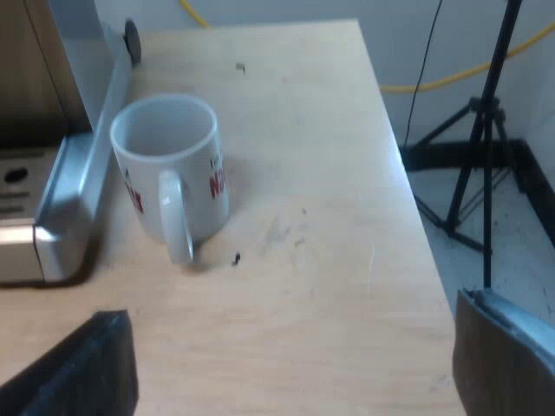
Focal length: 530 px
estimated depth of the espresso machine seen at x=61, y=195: 41.8 centimeters
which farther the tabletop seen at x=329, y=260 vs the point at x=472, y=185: the point at x=472, y=185
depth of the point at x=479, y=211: 145.8 centimeters
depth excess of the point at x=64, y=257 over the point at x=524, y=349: 32.3 centimeters
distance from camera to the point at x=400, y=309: 40.4 centimeters
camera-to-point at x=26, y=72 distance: 43.4 centimeters
